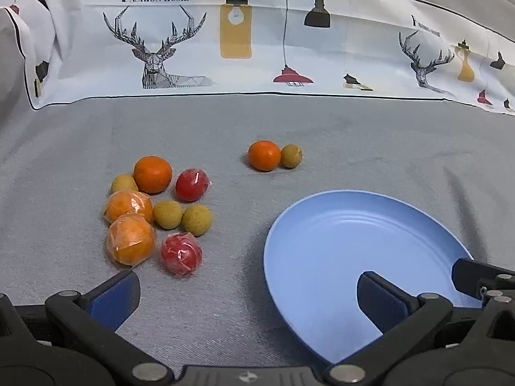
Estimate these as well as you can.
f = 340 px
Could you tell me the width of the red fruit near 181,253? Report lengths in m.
Around 0.031 m.
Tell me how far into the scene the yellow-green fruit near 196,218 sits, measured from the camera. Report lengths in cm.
Around 28.0 cm.
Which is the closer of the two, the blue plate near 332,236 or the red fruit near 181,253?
The red fruit.
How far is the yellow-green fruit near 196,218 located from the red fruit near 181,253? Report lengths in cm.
Around 4.7 cm.
